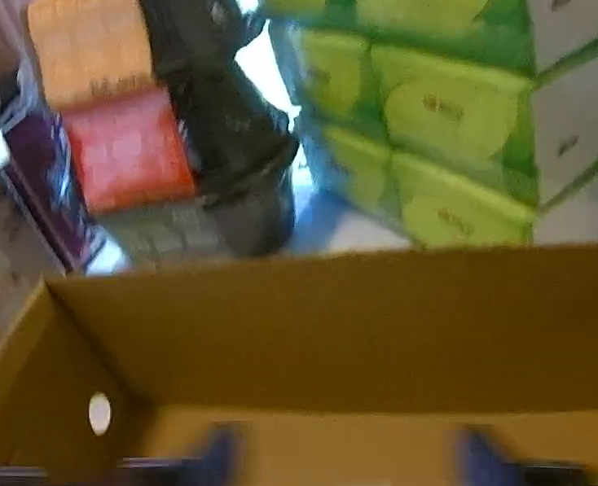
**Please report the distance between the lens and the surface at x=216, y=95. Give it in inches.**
About 17.2 in

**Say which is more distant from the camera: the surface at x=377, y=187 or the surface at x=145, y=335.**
The surface at x=377, y=187

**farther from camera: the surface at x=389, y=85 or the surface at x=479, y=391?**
The surface at x=389, y=85

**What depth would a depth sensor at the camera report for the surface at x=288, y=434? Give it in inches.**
About 14.5 in

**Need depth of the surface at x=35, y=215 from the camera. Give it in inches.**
About 20.2 in

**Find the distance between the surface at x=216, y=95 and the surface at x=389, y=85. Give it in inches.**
About 5.1 in

